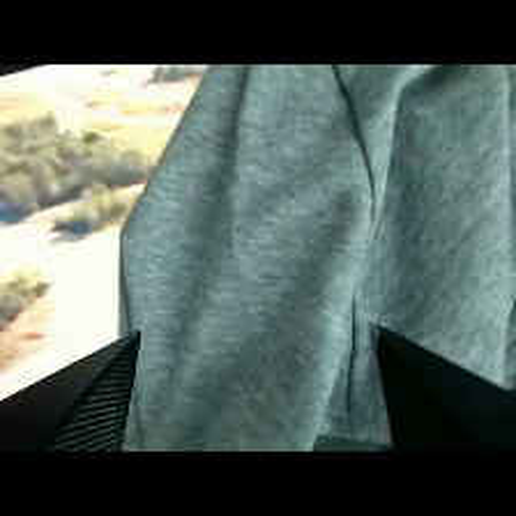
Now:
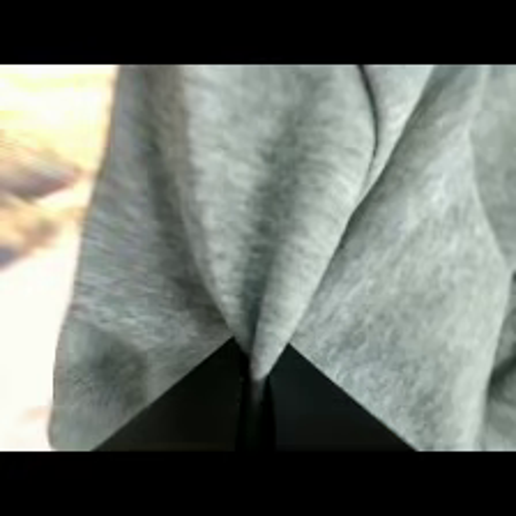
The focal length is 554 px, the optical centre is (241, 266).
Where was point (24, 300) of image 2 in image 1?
[90, 270]
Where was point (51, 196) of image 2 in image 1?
[118, 188]
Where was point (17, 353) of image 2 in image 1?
[80, 313]
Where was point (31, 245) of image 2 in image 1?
[99, 225]
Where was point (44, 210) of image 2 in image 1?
[112, 199]
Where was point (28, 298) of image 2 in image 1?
[94, 268]
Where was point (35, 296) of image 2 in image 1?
[99, 267]
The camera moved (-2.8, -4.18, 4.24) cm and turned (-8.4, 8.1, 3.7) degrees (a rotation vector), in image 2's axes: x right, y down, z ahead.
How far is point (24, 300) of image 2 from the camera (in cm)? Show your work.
Match in image 1: (90, 270)
Lens distortion: small
With the camera's turn undone = (90, 270) rotated by (8.4, -8.1, -3.7) degrees = (-2, 199)
Shift in y = 199 − 300 = -101 px
Pixels from centre = 199 − 266 = -67 px
Depth = (focal length × move down − pixels from centre × move ahead) ÷ shift = (554 × (-4.18) − (-67) × 4.24) ÷ (-101) = (-2315.72 − (-284.08)) ÷ (-101) = -2031.64 ÷ (-101) = 20.1 cm
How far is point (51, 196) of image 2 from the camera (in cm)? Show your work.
Match in image 1: (118, 188)
Lens distortion: small
With the camera's turn undone = (118, 188) rotated by (8.4, -8.1, -3.7) degrees = (19, 109)
Shift in y = 109 − 196 = -87 px
Pixels from centre = 109 − 266 = -157 px
Depth = (focal length × move down − pixels from centre × move ahead) ÷ shift = (554 × (-4.18) − (-157) × 4.24) ÷ (-87) = (-2315.72 − (-665.68)) ÷ (-87) = -1650.04 ÷ (-87) = 19.0 cm
